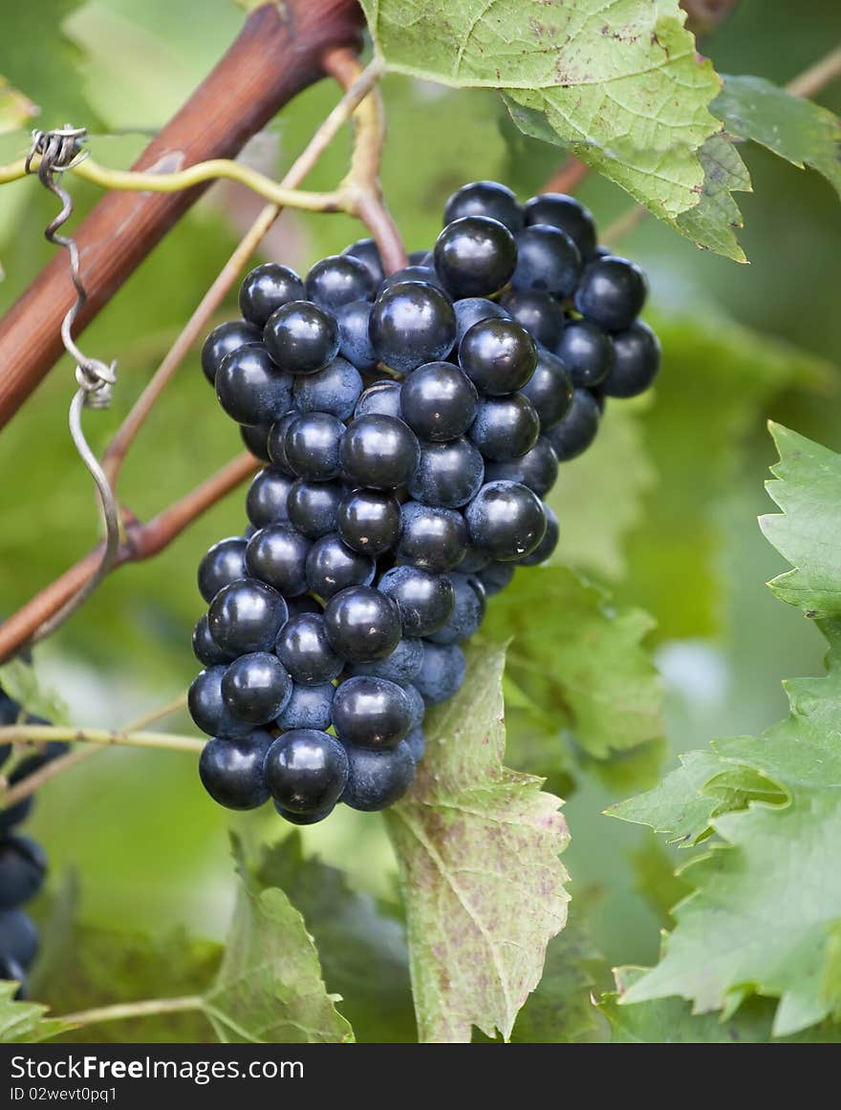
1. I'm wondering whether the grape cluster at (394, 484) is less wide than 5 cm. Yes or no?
no
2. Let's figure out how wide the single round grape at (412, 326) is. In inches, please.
Around 0.6 in across.
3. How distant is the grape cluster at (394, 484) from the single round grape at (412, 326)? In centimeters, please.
2.9 cm
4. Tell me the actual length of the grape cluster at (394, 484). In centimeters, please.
That's around 12.6 cm.
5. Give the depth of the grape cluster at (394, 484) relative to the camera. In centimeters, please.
Estimated at 33.5 cm.
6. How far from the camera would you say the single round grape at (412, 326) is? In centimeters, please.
Maybe 33.8 cm.
